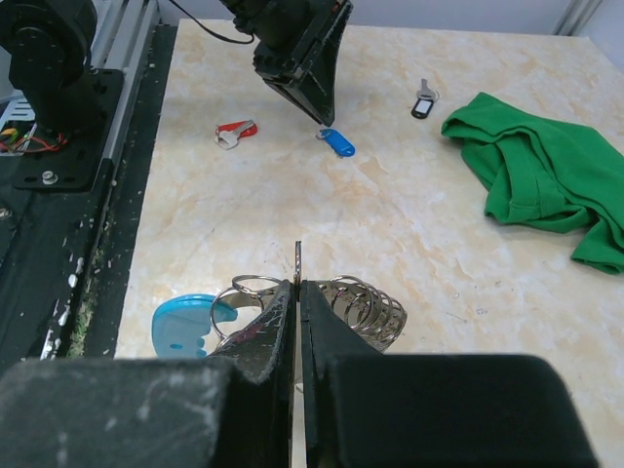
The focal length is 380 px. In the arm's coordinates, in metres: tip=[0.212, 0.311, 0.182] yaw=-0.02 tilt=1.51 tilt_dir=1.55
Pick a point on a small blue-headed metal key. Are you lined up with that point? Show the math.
Small blue-headed metal key: pixel (345, 150)
Spot straight below the gripper: (277, 397)
Offset right in the picture ≈ 0.062 m
Offset up in the picture ≈ 0.268 m
Picture right, in the arm's axes = (cos(yaw), sin(yaw)) = (cos(-0.02), sin(-0.02)) = (1.000, -0.020)
Picture up, in the arm's axes = (-sin(yaw), cos(yaw)) = (0.020, 1.000)
Move = offset right × picture right + offset up × picture up = 0.062 × (1.000, -0.020) + 0.268 × (0.020, 1.000) = (0.067, 0.267) m
New position = tip + move = (0.212, 0.311) + (0.067, 0.267) = (0.279, 0.578) m
Distance to move = √(0.067² + 0.267²) = 0.275 m
Lined up (within 0.02 m)? 0.275 ≥ 0.02, so no
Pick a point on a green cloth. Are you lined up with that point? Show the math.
Green cloth: pixel (551, 175)
Spot straight below the gripper: (277, 397)
Offset right in the picture ≈ 0.268 m
Offset up in the picture ≈ 0.213 m
Picture right, in the arm's axes = (cos(yaw), sin(yaw)) = (cos(-0.02), sin(-0.02)) = (1.000, -0.020)
Picture up, in the arm's axes = (-sin(yaw), cos(yaw)) = (0.020, 1.000)
Move = offset right × picture right + offset up × picture up = 0.268 × (1.000, -0.020) + 0.213 × (0.020, 1.000) = (0.272, 0.208) m
New position = tip + move = (0.212, 0.311) + (0.272, 0.208) = (0.484, 0.519) m
Distance to move = √(0.272² + 0.208²) = 0.342 m
Lined up (within 0.02 m)? 0.342 ≥ 0.02, so no
